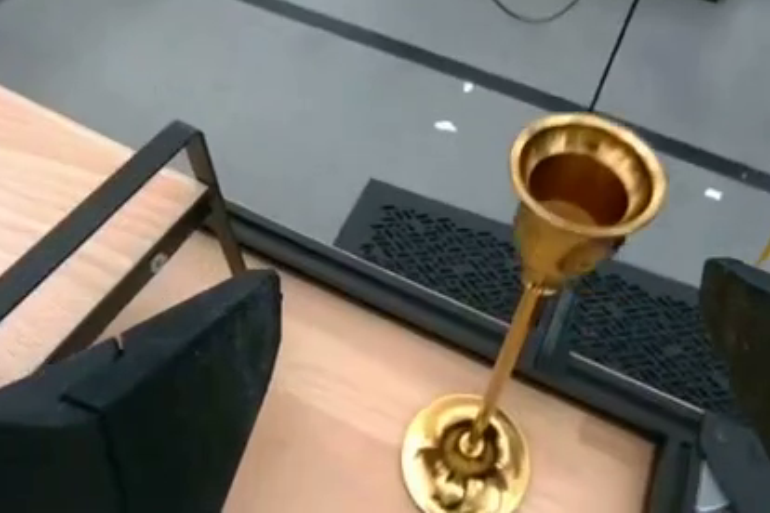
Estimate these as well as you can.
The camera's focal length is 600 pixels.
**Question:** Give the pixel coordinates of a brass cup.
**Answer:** (583, 186)

